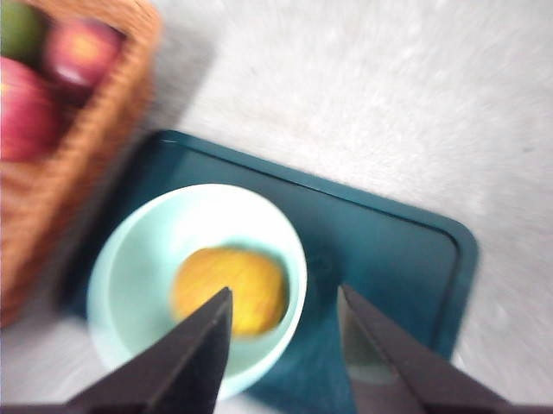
[request] The teal bowl near 188,219 remains still. In the picture, must the fruit near 31,116 travel down or up to get to it?
[reply] down
[request] Tell me if the teal bowl near 188,219 is on the right or left side of the gripper as shown in the photo.
[reply] left
[request] Look at the brown wicker basket near 43,191: is the teal bowl near 188,219 to its left or its right in the photo?
[reply] right
[request] Which way, left or right, should the fruit near 31,116 be dragged across the image to reach the teal bowl near 188,219?
[reply] right
[request] If the robot picked up the brown wicker basket near 43,191 and carried it over to the fruit near 31,116, would it move up or down in the image?
[reply] up
